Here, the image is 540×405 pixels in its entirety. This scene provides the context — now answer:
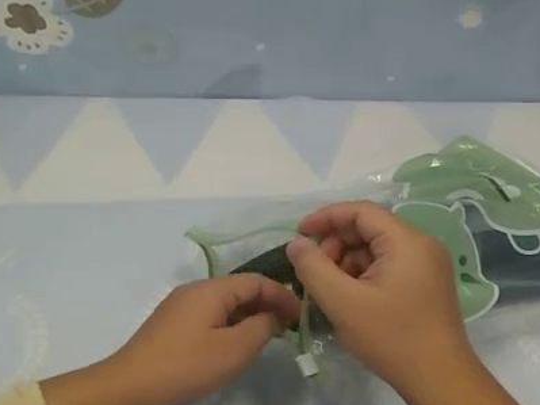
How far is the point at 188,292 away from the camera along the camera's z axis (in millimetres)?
391

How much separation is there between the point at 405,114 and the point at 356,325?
16.43 inches

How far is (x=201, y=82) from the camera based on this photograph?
703 millimetres

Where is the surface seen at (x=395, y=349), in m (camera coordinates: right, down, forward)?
(0.065, 0.085, 0.334)

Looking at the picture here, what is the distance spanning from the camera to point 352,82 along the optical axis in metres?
0.696

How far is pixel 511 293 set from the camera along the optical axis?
0.551 meters

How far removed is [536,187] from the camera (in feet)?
1.897

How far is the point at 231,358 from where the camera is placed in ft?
1.222

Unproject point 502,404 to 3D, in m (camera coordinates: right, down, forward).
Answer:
(0.121, 0.118, 0.340)

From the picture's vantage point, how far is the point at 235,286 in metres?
0.398

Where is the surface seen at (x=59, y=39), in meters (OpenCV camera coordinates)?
(-0.215, -0.183, 0.646)

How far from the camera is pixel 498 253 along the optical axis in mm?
556

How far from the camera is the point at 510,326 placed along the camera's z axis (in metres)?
0.533
